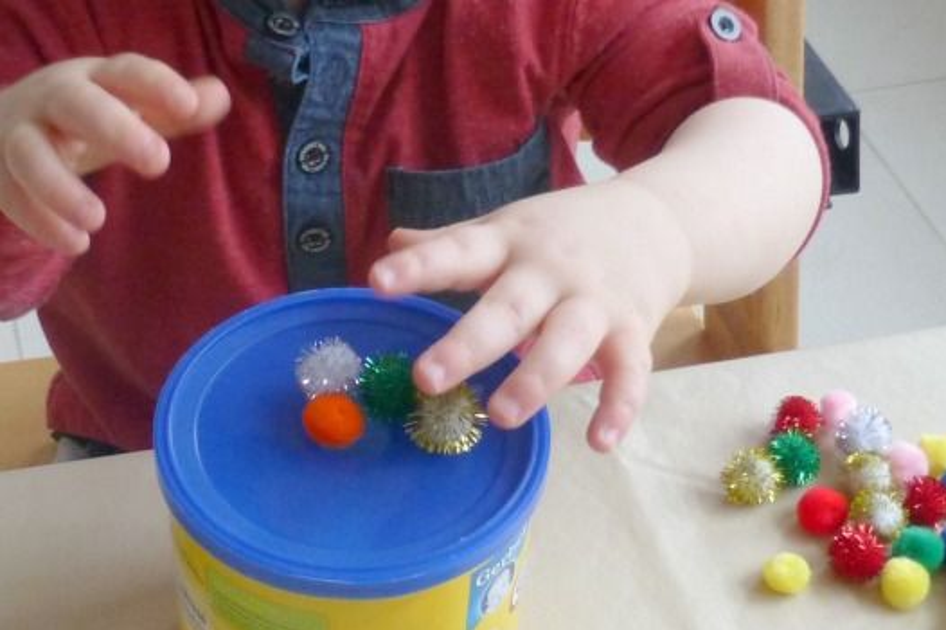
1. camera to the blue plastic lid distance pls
22.3 in
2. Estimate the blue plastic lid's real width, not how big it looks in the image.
3.9 in
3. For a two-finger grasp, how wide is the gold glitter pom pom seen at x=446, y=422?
0.8 in
